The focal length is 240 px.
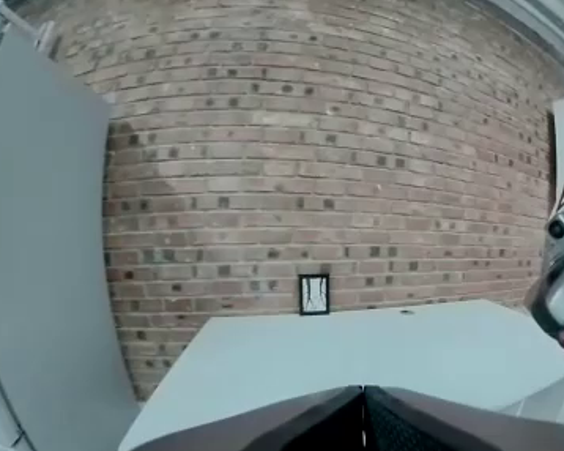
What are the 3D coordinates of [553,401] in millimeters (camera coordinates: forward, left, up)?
(307, -863, -567)

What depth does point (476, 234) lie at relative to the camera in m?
0.86

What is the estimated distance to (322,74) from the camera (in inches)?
34.36

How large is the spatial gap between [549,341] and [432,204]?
690 millimetres

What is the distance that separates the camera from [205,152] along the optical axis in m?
0.88

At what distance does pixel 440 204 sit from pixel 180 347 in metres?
1.22

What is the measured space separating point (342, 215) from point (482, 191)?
708 mm

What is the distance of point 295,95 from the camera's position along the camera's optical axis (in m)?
0.87

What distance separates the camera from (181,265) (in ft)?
2.88

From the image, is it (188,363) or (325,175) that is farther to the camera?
(325,175)

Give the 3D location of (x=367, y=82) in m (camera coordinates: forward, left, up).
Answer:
(0.870, -0.304, 0.585)

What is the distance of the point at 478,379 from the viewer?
12.97 inches

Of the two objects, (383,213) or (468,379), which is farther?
(383,213)

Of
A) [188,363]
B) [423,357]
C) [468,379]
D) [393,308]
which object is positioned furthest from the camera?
[393,308]

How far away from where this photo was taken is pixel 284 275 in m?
0.87

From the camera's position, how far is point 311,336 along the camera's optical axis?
2.195ft

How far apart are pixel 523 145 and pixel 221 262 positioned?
5.224 feet

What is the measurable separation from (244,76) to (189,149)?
12.93 inches

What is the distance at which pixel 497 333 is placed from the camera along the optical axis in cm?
49.6

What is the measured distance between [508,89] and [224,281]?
168.0 cm

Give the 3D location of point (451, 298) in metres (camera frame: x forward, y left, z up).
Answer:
(0.865, -0.762, -0.322)

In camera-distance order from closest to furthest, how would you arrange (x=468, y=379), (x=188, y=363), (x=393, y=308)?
(x=468, y=379), (x=188, y=363), (x=393, y=308)

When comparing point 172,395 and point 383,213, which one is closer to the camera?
point 172,395
